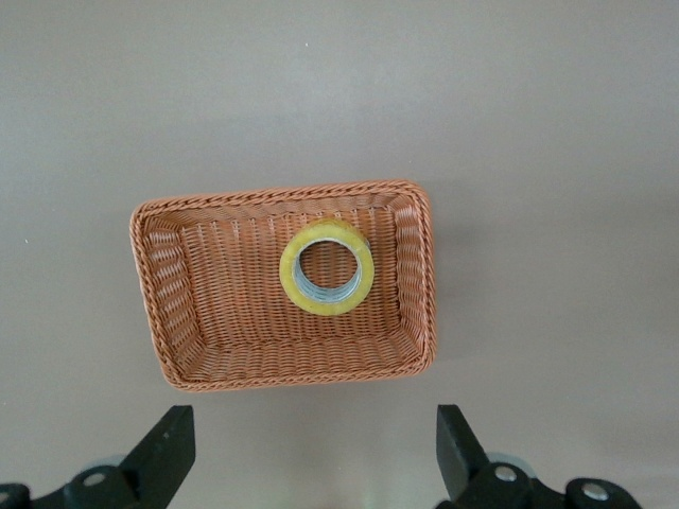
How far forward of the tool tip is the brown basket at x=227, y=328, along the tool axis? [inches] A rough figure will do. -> About 15 inches
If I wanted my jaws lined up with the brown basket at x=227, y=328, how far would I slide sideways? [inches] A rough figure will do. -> 6 inches left
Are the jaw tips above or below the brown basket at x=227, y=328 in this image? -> Below
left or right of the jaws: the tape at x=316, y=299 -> Left
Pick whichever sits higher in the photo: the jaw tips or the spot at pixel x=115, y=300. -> The spot at pixel x=115, y=300
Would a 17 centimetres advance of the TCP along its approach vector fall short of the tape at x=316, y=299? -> Yep
